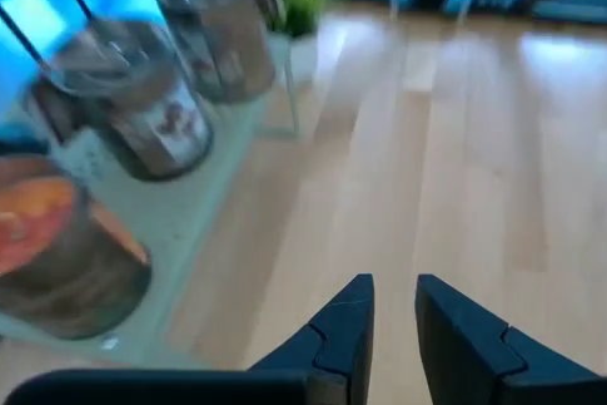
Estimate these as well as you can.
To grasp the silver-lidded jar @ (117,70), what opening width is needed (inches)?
My estimate is 2.7 in.

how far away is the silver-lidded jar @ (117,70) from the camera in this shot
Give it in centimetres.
That's 25.6 cm.

